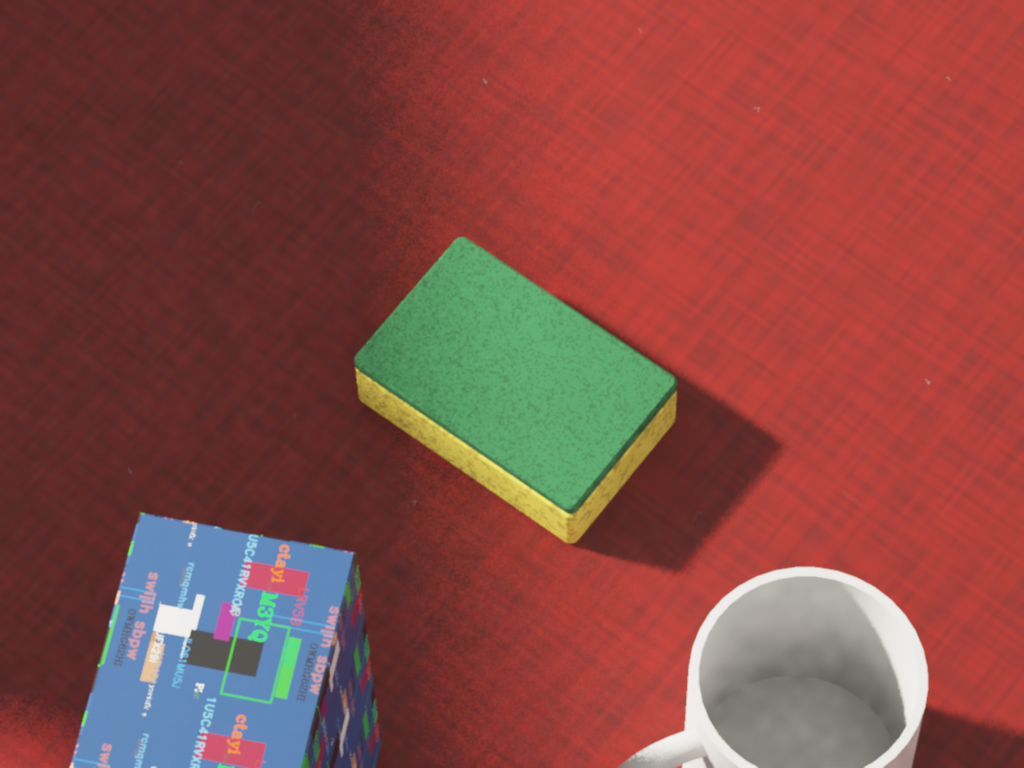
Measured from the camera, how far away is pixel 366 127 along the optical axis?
1468 mm

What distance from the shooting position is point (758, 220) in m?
1.448

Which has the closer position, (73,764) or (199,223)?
(73,764)

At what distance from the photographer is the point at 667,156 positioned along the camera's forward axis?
4.791ft

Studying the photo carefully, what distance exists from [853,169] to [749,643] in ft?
0.709

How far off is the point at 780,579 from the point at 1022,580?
0.134 metres

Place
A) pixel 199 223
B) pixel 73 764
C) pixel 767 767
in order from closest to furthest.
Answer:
pixel 73 764 → pixel 767 767 → pixel 199 223

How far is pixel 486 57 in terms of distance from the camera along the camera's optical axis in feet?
4.856

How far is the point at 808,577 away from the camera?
1286 mm

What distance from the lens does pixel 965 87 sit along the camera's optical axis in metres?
1.471

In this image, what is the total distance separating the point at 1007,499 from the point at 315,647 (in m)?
0.312

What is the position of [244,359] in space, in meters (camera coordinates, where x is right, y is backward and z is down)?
(-0.097, -1.426, -0.009)

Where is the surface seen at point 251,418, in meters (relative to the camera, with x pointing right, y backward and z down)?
(-0.094, -1.416, 0.012)

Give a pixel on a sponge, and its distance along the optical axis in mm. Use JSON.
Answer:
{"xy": [516, 389], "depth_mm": 1383}

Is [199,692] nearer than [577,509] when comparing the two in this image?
Yes

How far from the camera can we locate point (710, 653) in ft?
4.264

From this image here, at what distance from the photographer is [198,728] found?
118.5 centimetres

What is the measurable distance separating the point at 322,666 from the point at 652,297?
0.950 ft
